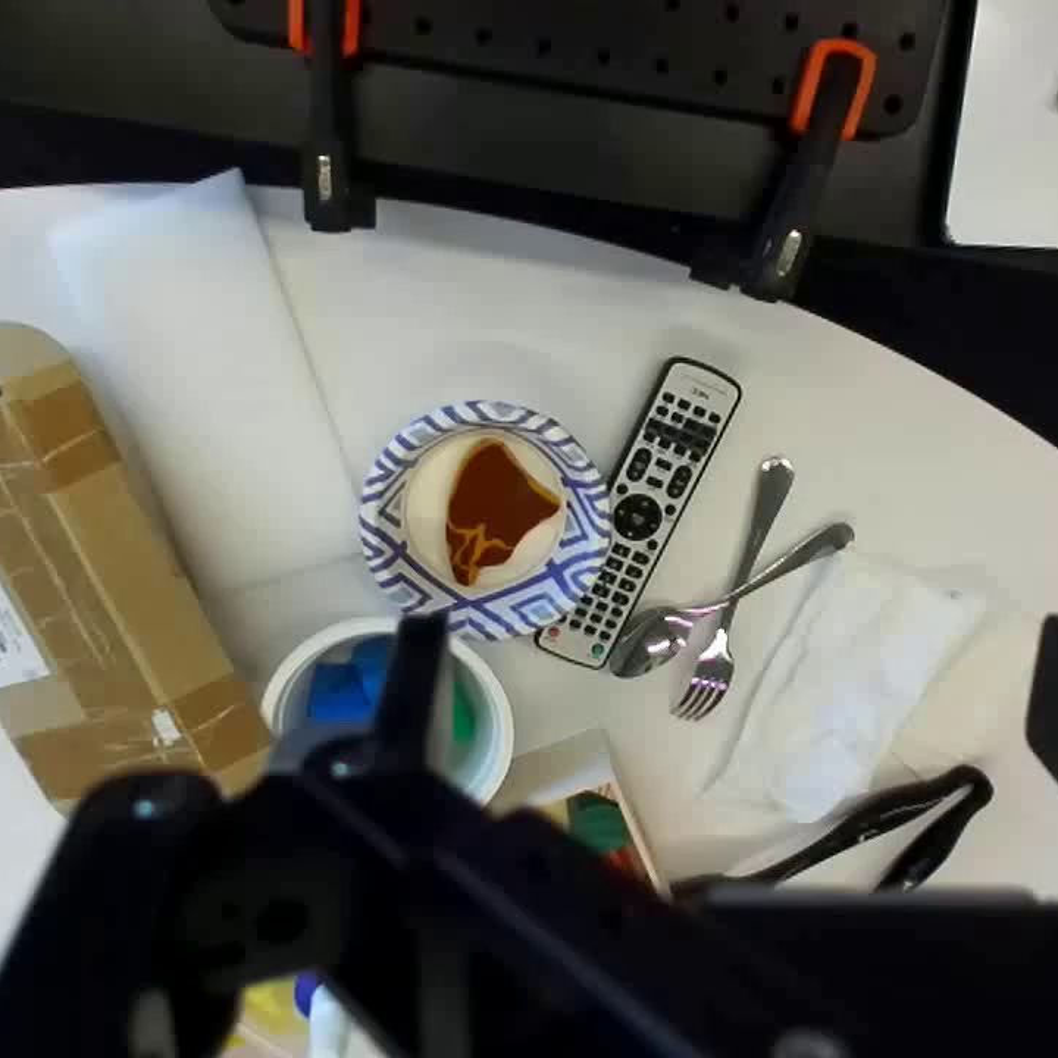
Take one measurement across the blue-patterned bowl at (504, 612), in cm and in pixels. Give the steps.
Real span: about 15.0 cm
Edge pixels: (368, 471), (601, 563)
Span in the image = sqrt((601 - 368)^2 + (563 - 471)^2) = 251 px
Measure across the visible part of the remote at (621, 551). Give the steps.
Real span: about 20.9 cm
Edge pixels: (569, 660), (710, 367)
Span in the image = sqrt((710 - 569)^2 + (660 - 367)^2) = 325 px
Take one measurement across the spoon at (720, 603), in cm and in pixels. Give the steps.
Real span: about 17.6 cm
Edge pixels: (608, 660), (851, 538)
Span in the image = sqrt((851 - 608)^2 + (660 - 538)^2) = 272 px
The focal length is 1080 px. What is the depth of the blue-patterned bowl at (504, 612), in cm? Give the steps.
Distance from the camera = focal length * real span / span in the image = 1080 * 15.0 / 251 = 64.5 cm
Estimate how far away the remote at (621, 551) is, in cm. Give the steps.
Distance from the camera = focal length * real span / span in the image = 1080 * 20.9 / 325 = 69.5 cm
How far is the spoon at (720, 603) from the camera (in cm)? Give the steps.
Distance from the camera = focal length * real span / span in the image = 1080 * 17.6 / 272 = 69.9 cm
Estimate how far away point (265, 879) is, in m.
0.103
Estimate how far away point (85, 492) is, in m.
0.583
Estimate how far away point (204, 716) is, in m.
0.632
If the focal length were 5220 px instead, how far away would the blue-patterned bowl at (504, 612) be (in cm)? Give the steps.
Distance from the camera = focal length * real span / span in the image = 5220 * 15.0 / 251 = 312.0 cm
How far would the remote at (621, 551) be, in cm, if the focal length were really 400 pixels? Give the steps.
Distance from the camera = focal length * real span / span in the image = 400 * 20.9 / 325 = 25.7 cm
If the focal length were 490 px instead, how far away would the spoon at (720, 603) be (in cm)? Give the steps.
Distance from the camera = focal length * real span / span in the image = 490 * 17.6 / 272 = 31.7 cm
